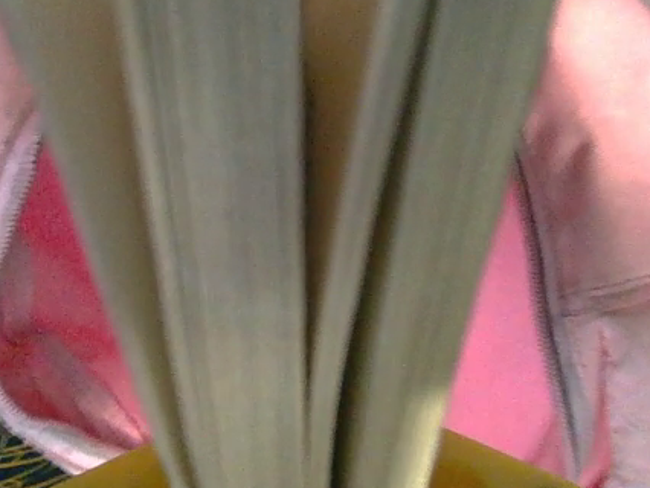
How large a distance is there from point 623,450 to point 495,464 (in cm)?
13.9

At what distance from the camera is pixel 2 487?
697mm

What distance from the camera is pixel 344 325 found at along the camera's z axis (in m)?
0.057

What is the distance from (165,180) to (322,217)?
0.049 ft

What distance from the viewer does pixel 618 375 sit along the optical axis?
183 millimetres

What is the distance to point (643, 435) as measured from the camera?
18.6cm

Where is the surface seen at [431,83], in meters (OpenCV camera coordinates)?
(0.009, -0.014, 0.053)

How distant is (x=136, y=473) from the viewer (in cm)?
6.9

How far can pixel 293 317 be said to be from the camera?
0.057 m

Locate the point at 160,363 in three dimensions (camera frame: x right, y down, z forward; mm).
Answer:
(-16, 12, 60)

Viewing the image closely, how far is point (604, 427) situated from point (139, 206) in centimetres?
17.7

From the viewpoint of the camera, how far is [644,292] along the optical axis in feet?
0.602

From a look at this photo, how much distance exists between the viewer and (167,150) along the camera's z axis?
0.173ft

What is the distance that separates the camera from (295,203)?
56 mm

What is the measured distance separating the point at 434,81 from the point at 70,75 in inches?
1.33

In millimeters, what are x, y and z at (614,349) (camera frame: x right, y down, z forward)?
(85, 31, 184)
